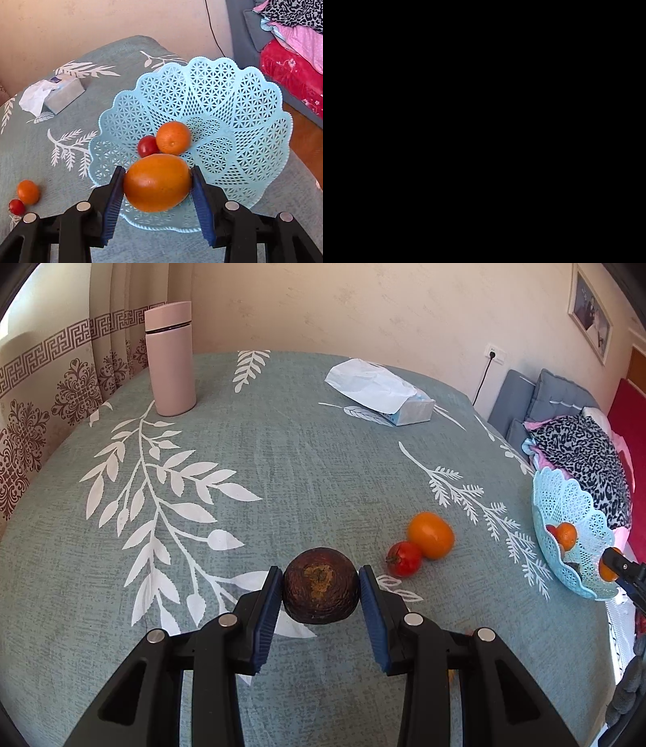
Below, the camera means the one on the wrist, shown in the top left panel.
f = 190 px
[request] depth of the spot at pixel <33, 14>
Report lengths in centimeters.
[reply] ~72.4 cm
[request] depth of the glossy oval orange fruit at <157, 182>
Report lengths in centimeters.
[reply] ~10.4 cm
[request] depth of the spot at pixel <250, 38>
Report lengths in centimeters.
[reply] ~116.2 cm
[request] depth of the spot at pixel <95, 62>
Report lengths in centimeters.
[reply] ~49.6 cm
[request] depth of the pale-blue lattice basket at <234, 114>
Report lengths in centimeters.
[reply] ~22.0 cm
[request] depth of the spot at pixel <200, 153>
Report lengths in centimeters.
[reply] ~21.2 cm
